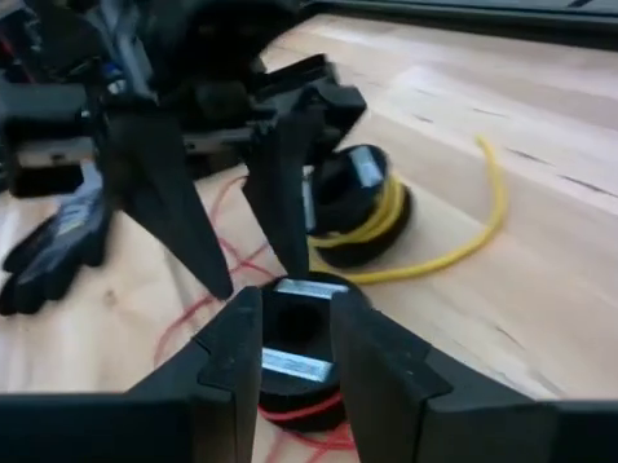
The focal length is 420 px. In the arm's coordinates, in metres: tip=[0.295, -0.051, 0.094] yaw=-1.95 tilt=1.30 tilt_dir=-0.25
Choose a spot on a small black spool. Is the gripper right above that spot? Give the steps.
Small black spool: at (296, 298)
Going straight down, the gripper lands: below the image
Error right in the image: about -0.018 m
Error up in the image: about 0.059 m
Image right, in the arm's axes = (cos(yaw), sin(yaw)) = (cos(-1.95), sin(-1.95)) = (-0.370, -0.929)
Image up, in the arm's axes = (-sin(yaw), cos(yaw)) = (0.929, -0.370)
Move = error right * image right + error up * image up = -0.018 * (-0.370, -0.929) + 0.059 * (0.929, -0.370) = (0.061, -0.005) m
Target = tip + move = (0.295, -0.051) + (0.061, -0.005) = (0.356, -0.056) m
Distance to move = sqrt(0.061^2 + (-0.005)^2) = 0.061 m
Lined up (within 0.02 m)? 0.061 >= 0.02, so no
